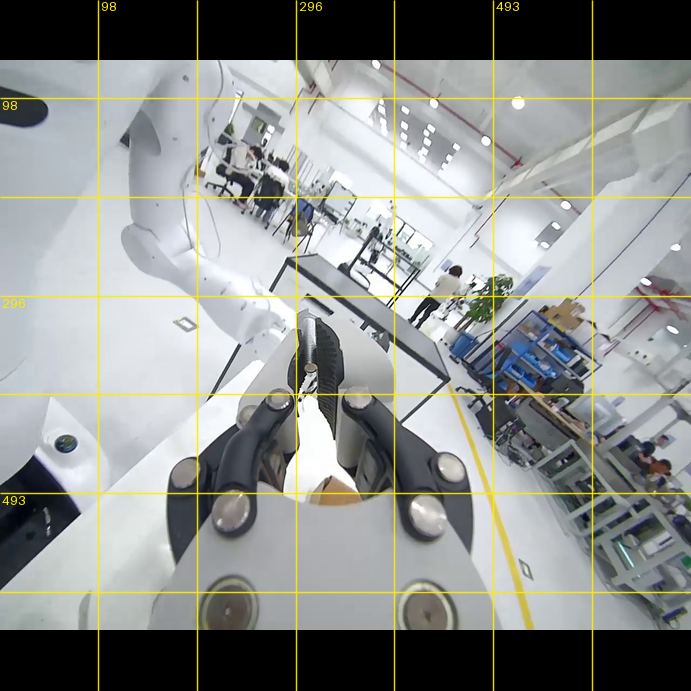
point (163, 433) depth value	4 ft.
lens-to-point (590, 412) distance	11 ft.
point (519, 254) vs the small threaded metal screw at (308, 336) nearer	The small threaded metal screw at (308, 336).
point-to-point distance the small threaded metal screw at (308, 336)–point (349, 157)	25 ft.
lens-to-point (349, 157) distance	21 ft.
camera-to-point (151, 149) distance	1 ft.
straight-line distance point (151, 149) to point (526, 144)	24 ft.
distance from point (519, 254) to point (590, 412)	14 ft.
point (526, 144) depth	16 ft.
